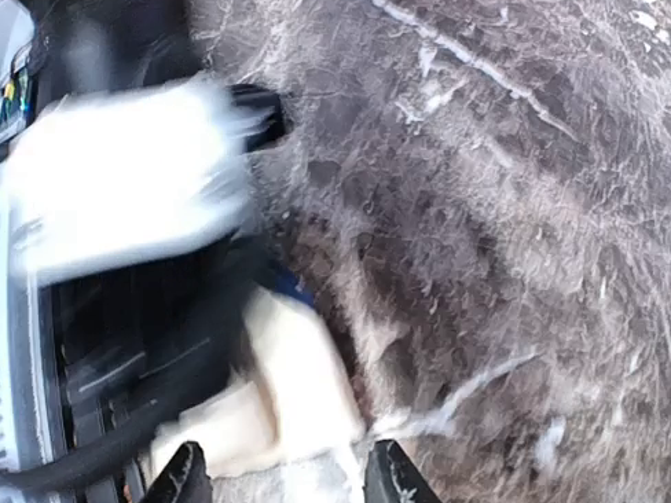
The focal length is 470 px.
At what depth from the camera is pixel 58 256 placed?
2.77 inches

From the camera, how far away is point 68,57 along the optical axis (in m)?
0.113

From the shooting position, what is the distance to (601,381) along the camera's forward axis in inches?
6.13

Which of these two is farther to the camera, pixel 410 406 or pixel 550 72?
pixel 550 72

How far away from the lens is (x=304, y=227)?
214mm

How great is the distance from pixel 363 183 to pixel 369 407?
0.323 feet

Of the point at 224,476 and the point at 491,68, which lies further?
the point at 491,68

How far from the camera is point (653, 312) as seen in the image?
0.517ft

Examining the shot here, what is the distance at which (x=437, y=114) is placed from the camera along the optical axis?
216 mm

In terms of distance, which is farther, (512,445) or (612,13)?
(612,13)

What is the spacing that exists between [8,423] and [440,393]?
0.788 ft

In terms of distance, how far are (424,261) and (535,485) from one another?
0.328 feet

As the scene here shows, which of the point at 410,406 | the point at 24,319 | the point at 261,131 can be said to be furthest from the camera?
the point at 24,319

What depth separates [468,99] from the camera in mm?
214

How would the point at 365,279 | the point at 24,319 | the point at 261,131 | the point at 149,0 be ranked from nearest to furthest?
the point at 149,0 → the point at 261,131 → the point at 365,279 → the point at 24,319

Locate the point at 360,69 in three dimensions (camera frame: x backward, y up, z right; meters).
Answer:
(-0.239, 0.097, 0.015)

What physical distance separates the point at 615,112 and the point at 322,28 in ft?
0.556

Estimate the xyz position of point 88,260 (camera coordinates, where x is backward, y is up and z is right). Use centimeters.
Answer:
(-7.2, -0.2, -4.2)

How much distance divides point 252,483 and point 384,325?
0.086m

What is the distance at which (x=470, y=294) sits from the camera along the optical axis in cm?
18.2

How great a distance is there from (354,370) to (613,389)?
0.340 feet

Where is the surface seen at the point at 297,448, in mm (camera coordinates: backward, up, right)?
(-178, -79, -14)

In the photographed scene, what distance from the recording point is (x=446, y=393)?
171mm
